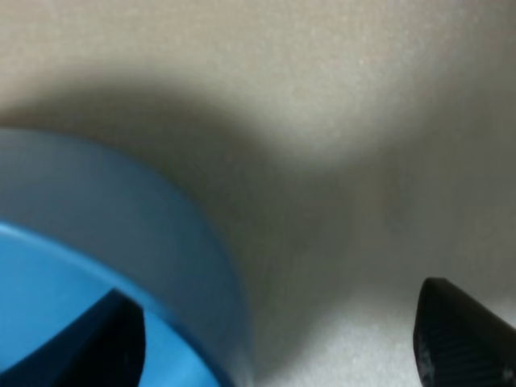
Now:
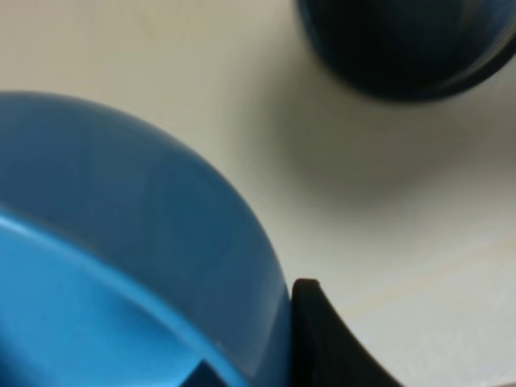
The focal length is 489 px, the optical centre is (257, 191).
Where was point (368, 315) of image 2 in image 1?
out of view
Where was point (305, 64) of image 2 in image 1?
out of view
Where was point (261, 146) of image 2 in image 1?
[432, 96]
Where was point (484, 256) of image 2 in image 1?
out of view
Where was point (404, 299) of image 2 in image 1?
out of view
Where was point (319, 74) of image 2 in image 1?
out of view
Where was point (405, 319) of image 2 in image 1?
out of view
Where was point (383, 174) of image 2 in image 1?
out of view
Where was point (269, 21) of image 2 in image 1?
out of view
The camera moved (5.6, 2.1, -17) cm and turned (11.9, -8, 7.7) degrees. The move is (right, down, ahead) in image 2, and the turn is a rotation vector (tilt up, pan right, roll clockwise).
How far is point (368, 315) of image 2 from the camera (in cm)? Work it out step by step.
In image 1: out of view, so can't triangulate
Depth by eye ≈ 30.8 cm
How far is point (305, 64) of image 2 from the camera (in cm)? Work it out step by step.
In image 1: out of view, so can't triangulate
Depth by eye ≈ 27.6 cm
